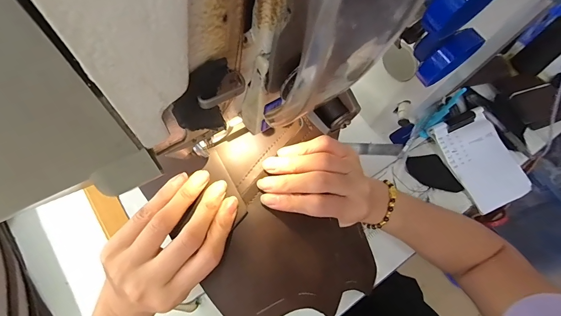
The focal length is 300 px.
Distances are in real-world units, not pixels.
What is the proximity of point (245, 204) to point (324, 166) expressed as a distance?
68 mm

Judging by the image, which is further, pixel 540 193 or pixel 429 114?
pixel 540 193

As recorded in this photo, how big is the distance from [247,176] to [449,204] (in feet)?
1.091

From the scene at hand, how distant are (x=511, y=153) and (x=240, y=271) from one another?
464 mm

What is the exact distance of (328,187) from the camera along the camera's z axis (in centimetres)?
22.3

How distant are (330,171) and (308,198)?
0.026 m

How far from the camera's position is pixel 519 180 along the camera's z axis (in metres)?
0.446

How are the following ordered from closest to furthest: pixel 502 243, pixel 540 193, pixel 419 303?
pixel 502 243 < pixel 419 303 < pixel 540 193

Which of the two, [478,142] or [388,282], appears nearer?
[478,142]

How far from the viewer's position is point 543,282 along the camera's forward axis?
329 mm

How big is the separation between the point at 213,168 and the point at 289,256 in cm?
9.0

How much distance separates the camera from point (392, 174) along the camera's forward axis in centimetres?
45.1

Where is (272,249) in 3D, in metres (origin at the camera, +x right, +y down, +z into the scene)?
(-0.006, 0.069, 0.228)

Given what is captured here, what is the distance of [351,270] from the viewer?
38.1cm

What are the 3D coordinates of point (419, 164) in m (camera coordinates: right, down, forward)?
(0.208, 0.009, 0.456)

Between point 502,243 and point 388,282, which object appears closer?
point 502,243

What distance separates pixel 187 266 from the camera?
0.201 m

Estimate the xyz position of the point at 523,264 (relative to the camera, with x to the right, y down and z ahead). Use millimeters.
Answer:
(275, 120, 344)

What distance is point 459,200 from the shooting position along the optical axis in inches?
17.17

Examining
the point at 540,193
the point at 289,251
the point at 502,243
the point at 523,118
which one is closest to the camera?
the point at 289,251

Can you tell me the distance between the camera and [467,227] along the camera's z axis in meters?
0.358

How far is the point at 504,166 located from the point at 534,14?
0.684 feet

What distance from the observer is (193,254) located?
20.2 centimetres
